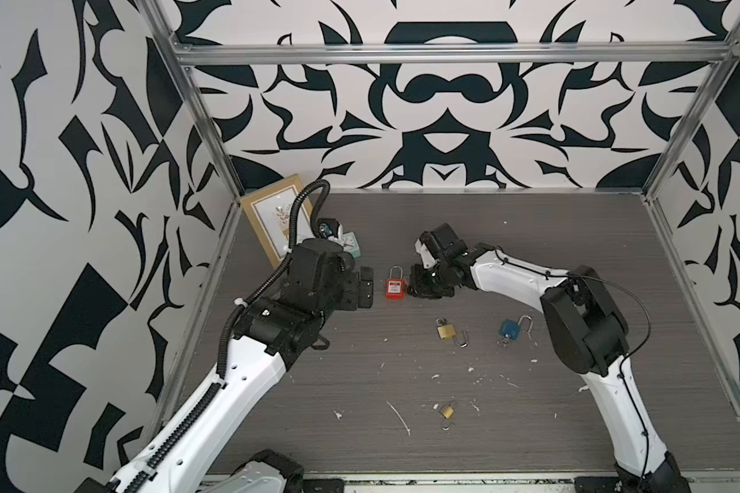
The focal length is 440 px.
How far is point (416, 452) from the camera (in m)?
0.81
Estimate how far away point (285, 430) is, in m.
0.84
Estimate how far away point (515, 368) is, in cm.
91.8
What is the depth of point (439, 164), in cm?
122.6
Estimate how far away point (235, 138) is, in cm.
115.6
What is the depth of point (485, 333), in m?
0.96
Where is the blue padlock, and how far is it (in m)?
(510, 328), 0.964 m
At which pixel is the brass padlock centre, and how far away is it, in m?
(446, 332), 0.962 m
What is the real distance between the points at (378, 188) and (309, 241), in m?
0.69
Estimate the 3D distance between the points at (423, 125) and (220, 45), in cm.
49.2
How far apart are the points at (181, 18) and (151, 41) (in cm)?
7.8
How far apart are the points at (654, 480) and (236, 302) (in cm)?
65.0
